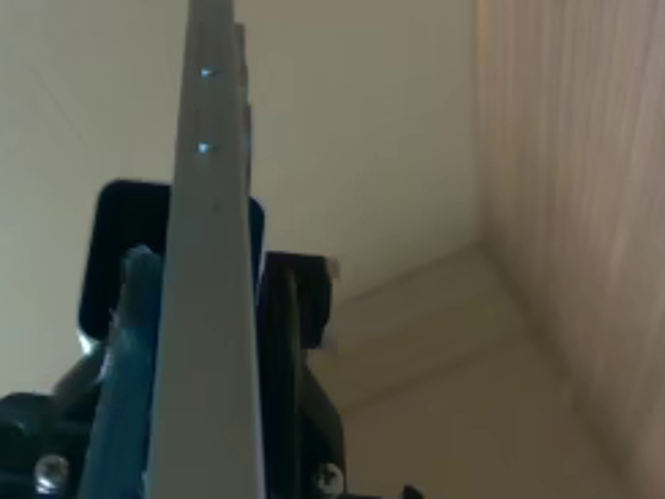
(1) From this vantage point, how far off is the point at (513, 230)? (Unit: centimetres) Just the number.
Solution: 86
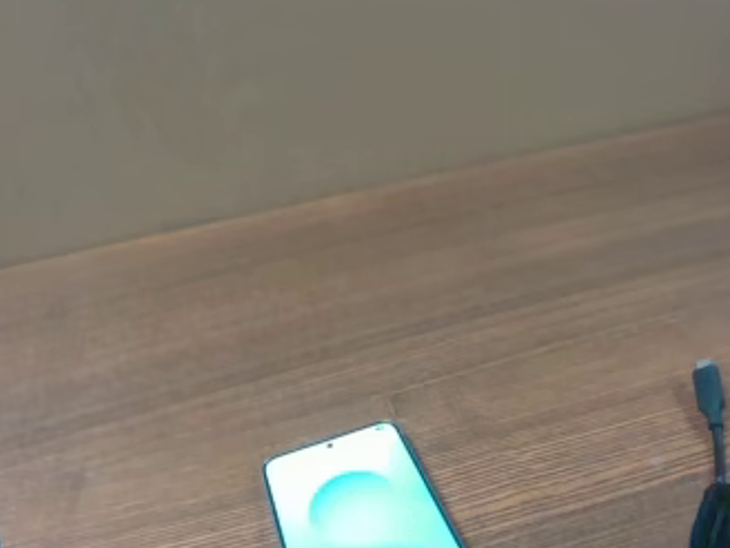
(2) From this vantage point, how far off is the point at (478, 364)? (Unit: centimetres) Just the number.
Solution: 40
